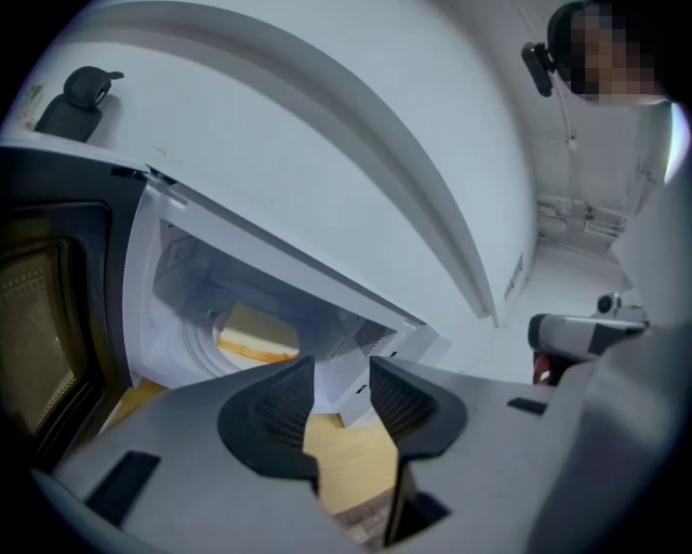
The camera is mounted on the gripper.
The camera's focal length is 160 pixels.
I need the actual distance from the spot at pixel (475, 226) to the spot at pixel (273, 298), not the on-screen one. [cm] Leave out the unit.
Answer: 101.7
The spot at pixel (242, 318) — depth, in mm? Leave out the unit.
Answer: 245
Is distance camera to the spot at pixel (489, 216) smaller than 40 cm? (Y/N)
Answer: N
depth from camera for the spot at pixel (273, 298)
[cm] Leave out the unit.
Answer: 40.7
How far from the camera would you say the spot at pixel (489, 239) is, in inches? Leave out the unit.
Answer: 33.4
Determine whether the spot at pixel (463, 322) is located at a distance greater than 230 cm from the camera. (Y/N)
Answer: N
